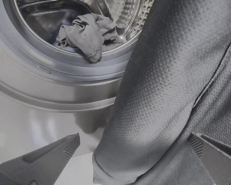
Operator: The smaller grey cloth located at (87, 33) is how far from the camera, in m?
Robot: Estimated at 0.206m.
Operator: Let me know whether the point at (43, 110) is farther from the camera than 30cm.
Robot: No.
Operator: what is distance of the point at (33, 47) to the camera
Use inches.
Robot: The depth is 5.4in.
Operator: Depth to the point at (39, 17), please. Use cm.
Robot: Somewhere near 31.6cm.
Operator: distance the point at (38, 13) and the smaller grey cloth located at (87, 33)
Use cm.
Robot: The distance is about 28.3cm.
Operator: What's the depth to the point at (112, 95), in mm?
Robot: 249mm or so.
